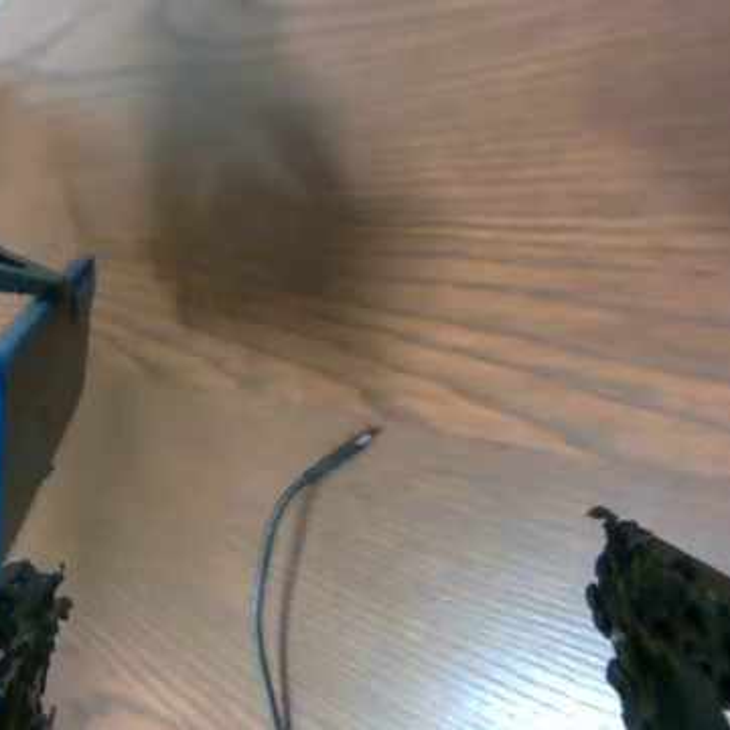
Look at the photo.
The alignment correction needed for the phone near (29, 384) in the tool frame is 9.0 cm left and 2.6 cm down.
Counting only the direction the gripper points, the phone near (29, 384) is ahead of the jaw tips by 12.1 cm.
